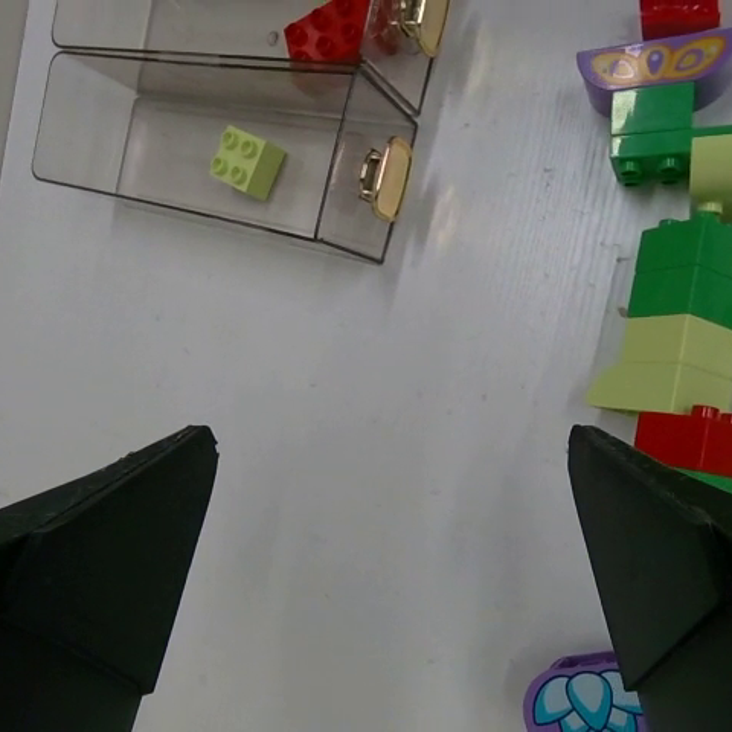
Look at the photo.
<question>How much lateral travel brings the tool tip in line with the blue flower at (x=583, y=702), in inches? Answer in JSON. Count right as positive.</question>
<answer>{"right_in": 3.1}</answer>
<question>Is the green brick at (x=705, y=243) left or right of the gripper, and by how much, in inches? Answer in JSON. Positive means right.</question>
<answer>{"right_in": 4.6}</answer>
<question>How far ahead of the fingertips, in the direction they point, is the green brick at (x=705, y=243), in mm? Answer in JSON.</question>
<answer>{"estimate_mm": 98}</answer>
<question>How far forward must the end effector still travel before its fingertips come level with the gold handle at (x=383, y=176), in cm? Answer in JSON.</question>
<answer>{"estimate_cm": 16.8}</answer>
